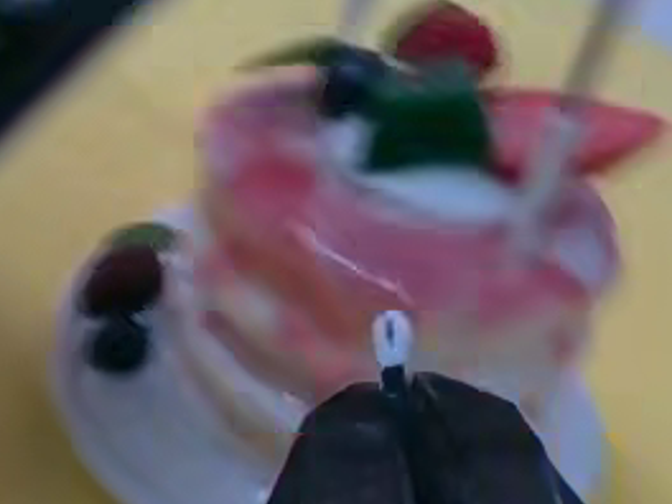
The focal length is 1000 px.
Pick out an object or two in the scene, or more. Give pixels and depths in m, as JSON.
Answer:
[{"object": "match", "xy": [390, 334], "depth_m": 0.108}]

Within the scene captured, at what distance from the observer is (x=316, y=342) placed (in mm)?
170

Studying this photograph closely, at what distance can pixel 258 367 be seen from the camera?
0.178m

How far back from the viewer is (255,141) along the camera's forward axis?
173 millimetres

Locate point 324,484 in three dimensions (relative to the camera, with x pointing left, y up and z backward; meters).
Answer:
(0.001, -0.018, -0.074)

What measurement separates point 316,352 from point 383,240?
0.023 m

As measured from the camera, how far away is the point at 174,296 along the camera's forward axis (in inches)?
7.63

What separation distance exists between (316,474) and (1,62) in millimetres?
74

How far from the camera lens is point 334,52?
178mm

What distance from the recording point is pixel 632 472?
0.222 m

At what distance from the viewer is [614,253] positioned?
0.180m

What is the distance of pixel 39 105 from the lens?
0.123 m

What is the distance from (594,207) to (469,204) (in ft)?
0.092

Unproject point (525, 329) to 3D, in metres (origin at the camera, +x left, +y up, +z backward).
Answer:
(-0.032, -0.014, -0.169)

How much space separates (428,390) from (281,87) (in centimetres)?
10.8
